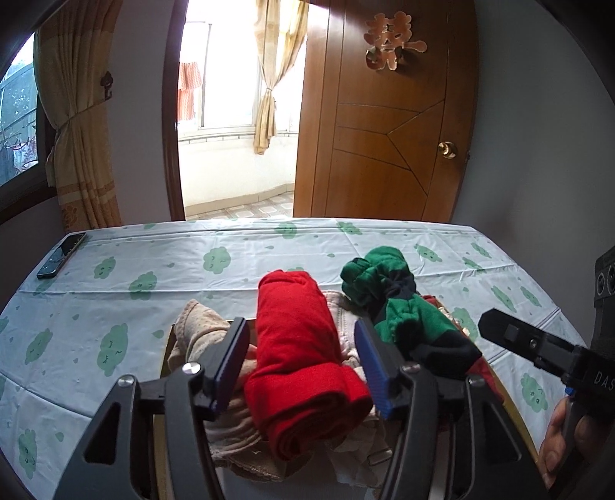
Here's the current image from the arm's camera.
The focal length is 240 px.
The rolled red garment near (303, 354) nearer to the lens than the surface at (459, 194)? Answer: yes
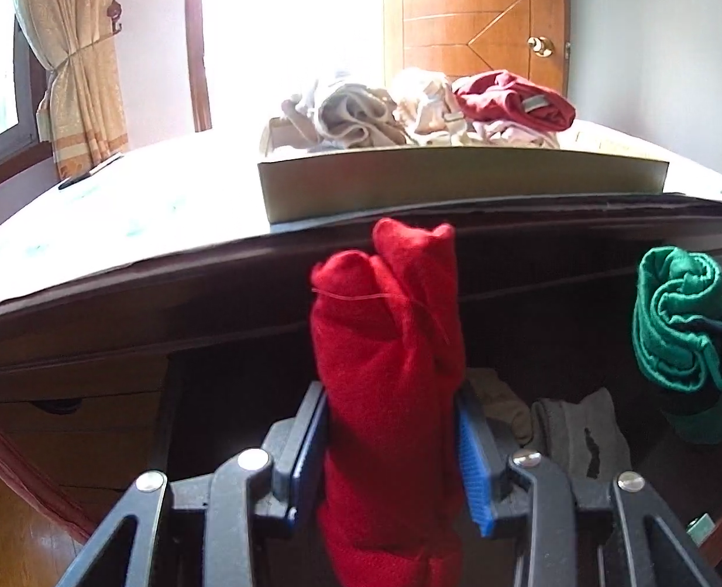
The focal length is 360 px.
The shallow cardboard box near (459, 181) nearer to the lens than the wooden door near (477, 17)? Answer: yes
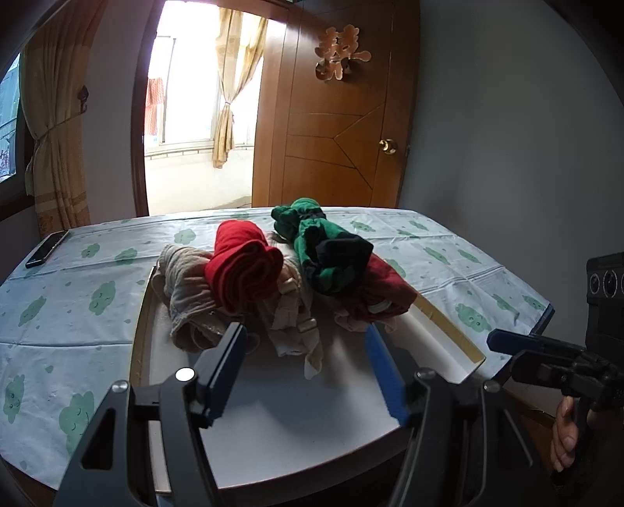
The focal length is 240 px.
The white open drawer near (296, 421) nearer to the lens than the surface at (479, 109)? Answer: yes
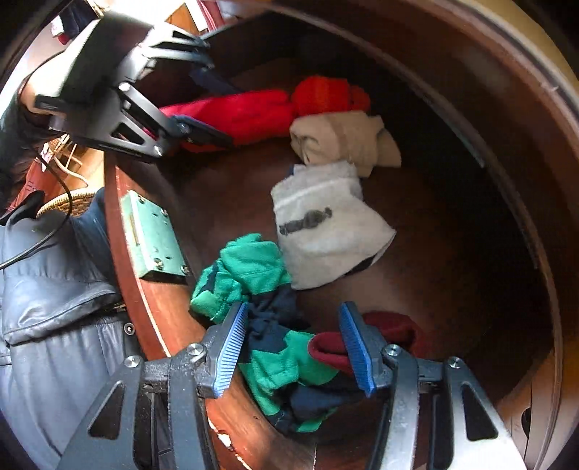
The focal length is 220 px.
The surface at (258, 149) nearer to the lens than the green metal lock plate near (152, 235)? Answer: no
